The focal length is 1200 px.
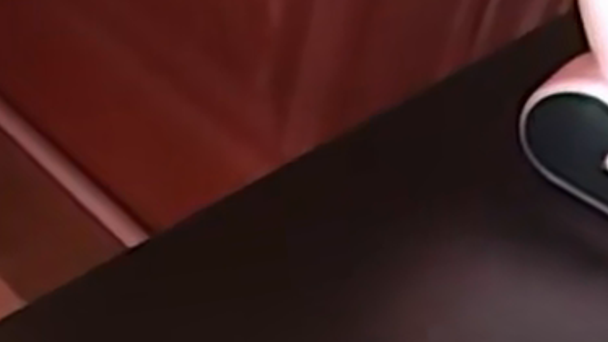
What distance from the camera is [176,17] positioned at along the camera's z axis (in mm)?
1242

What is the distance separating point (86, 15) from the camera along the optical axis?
1.368 meters

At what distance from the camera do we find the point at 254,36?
1161 millimetres

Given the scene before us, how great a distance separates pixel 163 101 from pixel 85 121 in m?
0.167

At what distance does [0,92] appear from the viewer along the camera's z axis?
5.064ft

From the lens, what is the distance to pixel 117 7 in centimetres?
132.4

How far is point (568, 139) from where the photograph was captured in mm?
444

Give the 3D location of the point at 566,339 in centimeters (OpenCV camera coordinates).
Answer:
(10.0, 6.5, 48.2)

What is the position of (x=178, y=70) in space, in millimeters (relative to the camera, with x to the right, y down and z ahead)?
(-135, -107, 1280)

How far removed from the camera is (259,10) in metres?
1.136

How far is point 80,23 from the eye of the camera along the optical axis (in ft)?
4.559

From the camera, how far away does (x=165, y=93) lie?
132.0cm

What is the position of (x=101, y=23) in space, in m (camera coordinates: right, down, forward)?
(-0.232, -0.169, 1.358)
